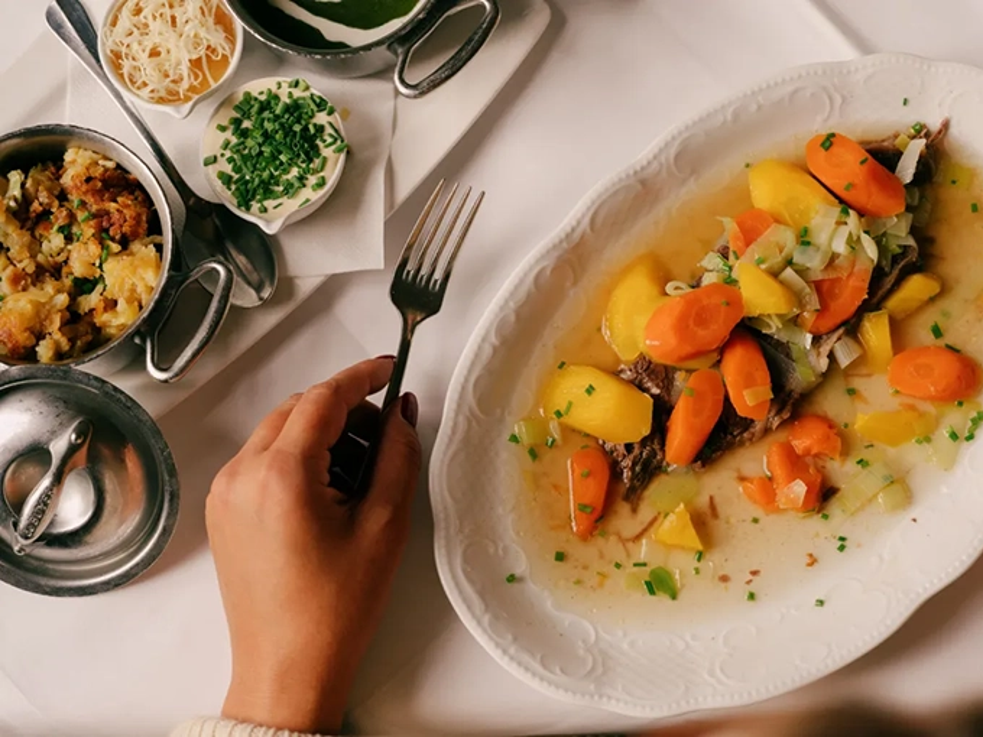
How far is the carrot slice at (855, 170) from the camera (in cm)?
51.6
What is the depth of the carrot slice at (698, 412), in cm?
52.0
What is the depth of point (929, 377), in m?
0.521
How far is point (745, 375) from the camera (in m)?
0.520
